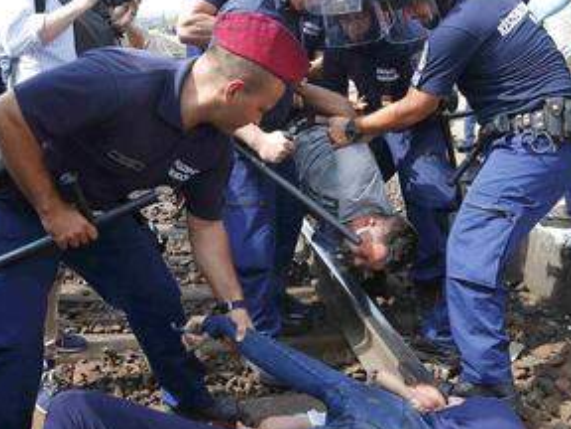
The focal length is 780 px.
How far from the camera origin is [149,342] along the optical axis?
9.79 ft

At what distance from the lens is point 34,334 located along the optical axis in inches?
98.3

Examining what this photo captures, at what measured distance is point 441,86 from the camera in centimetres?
370

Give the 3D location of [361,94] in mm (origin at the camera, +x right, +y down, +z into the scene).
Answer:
(430, -694, 4692)

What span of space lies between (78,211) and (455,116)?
2.49m

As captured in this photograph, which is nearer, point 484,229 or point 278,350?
point 278,350

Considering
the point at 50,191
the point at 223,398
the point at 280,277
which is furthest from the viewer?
the point at 280,277

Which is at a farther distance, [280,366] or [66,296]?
[66,296]

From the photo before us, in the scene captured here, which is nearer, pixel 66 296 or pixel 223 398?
pixel 223 398

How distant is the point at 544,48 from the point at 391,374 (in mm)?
1696

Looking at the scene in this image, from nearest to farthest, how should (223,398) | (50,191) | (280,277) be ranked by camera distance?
(50,191)
(223,398)
(280,277)

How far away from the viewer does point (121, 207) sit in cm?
277

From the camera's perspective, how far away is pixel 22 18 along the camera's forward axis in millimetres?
3622

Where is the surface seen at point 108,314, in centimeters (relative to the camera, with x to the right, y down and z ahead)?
(-96, 54, 414)

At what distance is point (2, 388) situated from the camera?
2.43 meters

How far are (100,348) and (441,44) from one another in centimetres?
209

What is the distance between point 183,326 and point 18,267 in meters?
0.71

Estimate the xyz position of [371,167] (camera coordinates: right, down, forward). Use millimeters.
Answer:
(427, -234, 4099)

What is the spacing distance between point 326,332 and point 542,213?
1.15m

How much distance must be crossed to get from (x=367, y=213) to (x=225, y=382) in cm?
114

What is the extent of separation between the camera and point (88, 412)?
7.28ft

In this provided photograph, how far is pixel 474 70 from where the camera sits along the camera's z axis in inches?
148

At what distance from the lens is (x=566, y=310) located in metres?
4.37
